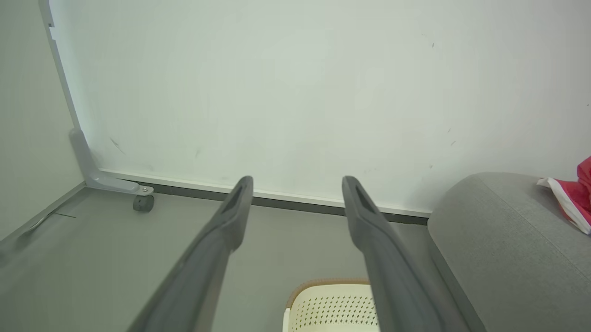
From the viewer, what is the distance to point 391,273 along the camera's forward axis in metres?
0.068

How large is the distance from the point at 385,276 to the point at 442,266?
718mm

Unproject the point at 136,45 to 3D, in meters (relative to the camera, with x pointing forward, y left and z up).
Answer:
(0.552, 0.410, 0.333)

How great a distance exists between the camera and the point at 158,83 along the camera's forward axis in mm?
601

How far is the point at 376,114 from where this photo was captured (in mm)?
650

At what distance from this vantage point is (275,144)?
69.5 cm

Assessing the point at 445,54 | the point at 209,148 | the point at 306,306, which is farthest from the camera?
the point at 209,148

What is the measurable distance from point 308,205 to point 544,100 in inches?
31.14

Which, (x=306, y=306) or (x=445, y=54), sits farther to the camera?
(x=445, y=54)

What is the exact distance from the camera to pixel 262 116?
0.652m

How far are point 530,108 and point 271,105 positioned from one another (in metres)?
0.772

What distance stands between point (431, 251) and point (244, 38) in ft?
2.646

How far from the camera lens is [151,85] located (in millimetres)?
604

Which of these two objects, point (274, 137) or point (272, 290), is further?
point (274, 137)

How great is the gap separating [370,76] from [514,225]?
480 millimetres

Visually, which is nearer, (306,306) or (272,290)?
(306,306)

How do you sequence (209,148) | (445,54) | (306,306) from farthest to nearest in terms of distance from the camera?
1. (209,148)
2. (445,54)
3. (306,306)

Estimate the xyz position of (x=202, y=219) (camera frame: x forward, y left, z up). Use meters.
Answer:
(0.719, 0.305, -0.145)

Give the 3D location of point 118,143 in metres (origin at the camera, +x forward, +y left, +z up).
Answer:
(0.686, 0.561, 0.099)

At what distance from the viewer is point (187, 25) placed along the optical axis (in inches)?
21.06

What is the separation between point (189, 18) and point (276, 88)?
264 mm

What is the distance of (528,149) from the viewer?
2.306 feet

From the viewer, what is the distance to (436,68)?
585mm
